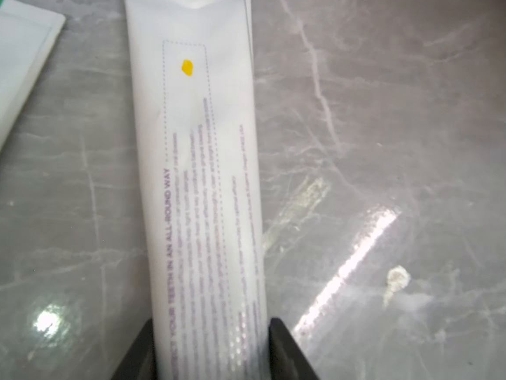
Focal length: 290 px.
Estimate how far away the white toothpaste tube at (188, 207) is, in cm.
9.3
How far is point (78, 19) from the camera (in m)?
0.113
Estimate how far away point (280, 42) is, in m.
0.118
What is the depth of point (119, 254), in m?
0.101
